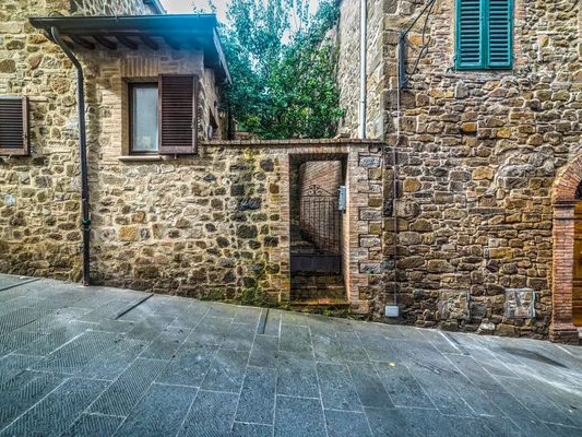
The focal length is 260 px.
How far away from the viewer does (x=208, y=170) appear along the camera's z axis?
4.37m

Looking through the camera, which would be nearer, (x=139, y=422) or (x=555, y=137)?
(x=139, y=422)

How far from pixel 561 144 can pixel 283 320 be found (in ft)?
17.5

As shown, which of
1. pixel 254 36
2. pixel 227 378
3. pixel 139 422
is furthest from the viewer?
pixel 254 36

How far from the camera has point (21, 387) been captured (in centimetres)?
221

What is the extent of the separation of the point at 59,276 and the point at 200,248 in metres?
2.54

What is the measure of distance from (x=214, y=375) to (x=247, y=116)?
6.27m

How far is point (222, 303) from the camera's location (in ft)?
14.3

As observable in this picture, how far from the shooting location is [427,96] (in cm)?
425

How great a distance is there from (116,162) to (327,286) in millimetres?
4177

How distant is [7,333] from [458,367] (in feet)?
17.0

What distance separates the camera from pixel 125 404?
2128mm

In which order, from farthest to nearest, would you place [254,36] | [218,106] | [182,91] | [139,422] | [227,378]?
1. [254,36]
2. [218,106]
3. [182,91]
4. [227,378]
5. [139,422]

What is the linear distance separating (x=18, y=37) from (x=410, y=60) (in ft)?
21.6

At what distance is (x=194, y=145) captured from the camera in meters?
4.32

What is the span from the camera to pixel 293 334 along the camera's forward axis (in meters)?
3.57

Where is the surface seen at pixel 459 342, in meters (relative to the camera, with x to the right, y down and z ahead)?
(2.52, 1.85, 3.88)

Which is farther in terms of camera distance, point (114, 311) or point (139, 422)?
point (114, 311)

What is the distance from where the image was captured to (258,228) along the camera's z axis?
4375 mm

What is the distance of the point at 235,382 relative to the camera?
8.26 ft

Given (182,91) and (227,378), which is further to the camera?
(182,91)

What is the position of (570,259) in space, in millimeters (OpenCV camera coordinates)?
(4524, 661, 4159)

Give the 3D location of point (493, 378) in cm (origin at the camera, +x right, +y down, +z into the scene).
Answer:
(234, 185, 300)
